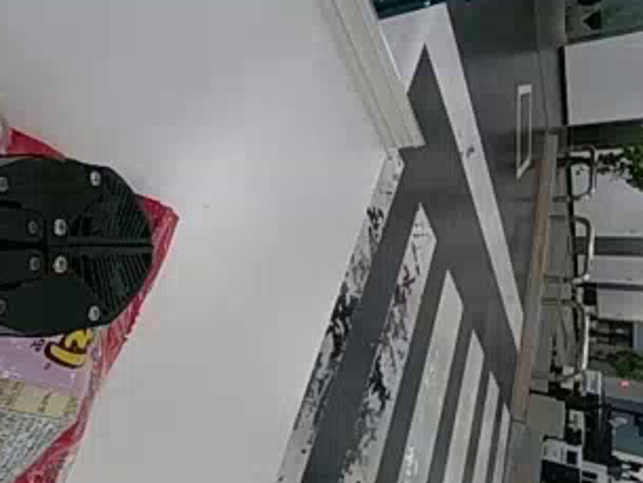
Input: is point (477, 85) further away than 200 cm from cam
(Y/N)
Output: Y
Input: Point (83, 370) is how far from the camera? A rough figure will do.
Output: about 19 cm
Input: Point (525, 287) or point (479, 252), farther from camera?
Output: point (525, 287)
